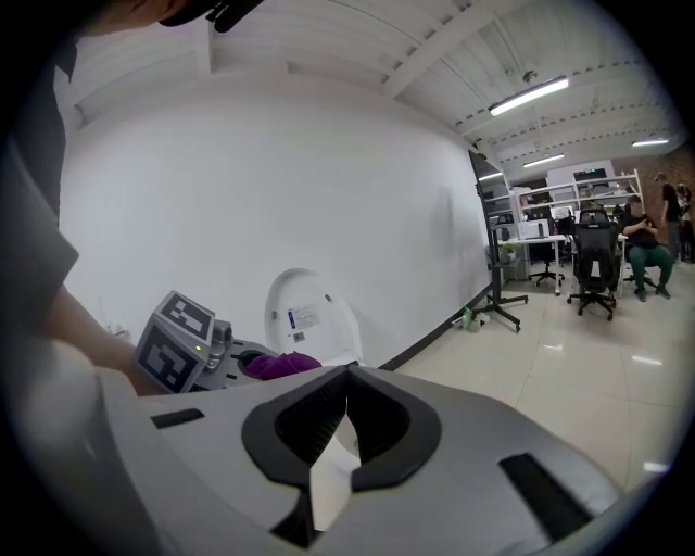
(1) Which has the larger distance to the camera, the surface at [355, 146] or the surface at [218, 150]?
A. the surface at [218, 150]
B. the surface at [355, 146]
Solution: B
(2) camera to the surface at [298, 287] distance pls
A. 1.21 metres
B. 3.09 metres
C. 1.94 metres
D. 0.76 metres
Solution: D
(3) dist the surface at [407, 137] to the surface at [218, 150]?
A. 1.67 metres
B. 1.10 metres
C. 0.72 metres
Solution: A
